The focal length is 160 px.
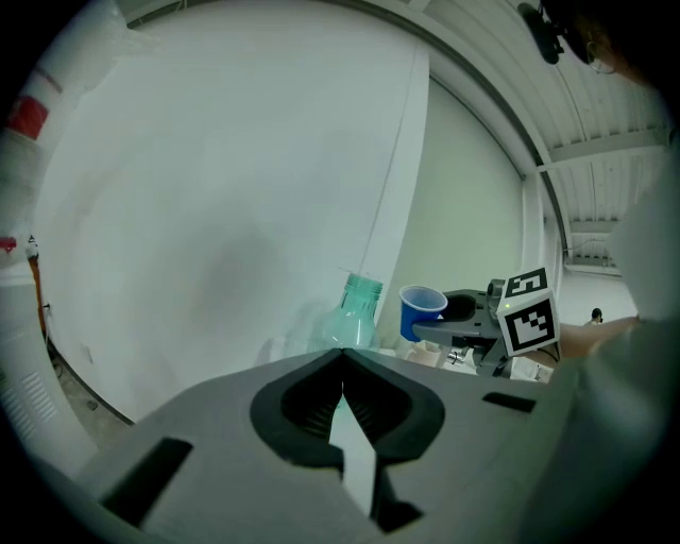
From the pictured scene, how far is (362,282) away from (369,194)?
0.792 ft

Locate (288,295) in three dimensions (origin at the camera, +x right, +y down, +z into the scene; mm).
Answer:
(-118, 57, 350)

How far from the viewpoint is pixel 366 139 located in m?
0.358

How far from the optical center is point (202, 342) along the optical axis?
0.993 ft

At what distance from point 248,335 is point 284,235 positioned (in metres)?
0.248

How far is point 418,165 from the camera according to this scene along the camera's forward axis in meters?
0.406

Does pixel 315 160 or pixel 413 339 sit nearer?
pixel 413 339

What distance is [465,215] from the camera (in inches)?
27.59

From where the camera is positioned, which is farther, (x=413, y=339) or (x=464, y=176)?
(x=464, y=176)

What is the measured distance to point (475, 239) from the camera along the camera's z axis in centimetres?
73.6

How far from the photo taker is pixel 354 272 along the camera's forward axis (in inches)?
15.11

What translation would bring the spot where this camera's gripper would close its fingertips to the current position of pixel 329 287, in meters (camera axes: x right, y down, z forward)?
(-0.033, -0.014, 0.262)

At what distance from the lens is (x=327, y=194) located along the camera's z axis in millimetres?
349

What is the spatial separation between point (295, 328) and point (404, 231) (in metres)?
0.374

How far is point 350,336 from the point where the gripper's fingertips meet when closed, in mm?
143

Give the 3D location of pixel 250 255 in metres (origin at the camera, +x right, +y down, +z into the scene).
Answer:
(-0.196, -0.032, 0.320)

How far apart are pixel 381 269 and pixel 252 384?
0.377m

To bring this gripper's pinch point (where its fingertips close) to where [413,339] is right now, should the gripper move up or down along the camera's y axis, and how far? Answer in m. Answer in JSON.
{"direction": "down", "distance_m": 0.051}

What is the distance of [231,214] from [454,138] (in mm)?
1180

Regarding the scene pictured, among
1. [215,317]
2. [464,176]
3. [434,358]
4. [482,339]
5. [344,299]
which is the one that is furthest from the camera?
[464,176]

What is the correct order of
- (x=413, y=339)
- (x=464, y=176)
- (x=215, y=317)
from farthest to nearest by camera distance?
(x=464, y=176) > (x=215, y=317) > (x=413, y=339)

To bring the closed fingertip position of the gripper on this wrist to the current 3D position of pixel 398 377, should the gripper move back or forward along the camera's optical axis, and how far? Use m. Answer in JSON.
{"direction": "back", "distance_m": 0.043}

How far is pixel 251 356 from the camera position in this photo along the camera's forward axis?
0.338 metres

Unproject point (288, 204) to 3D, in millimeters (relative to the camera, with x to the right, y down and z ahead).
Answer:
(-115, -145, 329)

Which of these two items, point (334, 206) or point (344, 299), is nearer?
point (344, 299)

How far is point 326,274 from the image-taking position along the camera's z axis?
0.368m

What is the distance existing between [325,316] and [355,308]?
14.4cm
